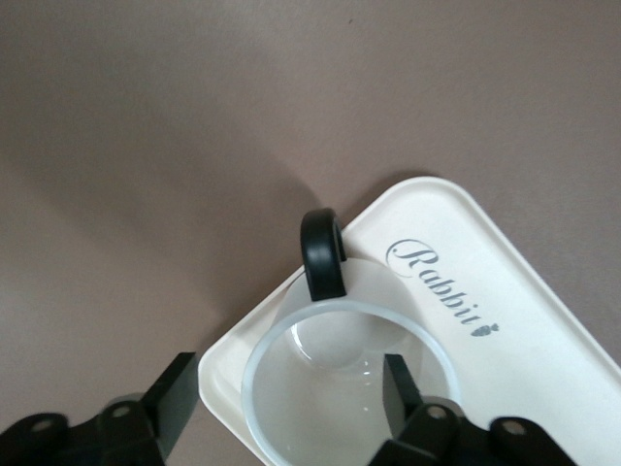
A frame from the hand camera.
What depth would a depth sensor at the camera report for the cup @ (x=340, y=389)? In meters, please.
about 0.244 m
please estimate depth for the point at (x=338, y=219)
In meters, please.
about 0.233 m
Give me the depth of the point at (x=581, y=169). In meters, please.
about 0.216 m
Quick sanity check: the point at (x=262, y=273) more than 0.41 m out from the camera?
no
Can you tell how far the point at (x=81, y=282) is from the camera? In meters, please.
about 0.260 m
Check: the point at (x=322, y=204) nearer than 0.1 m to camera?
no
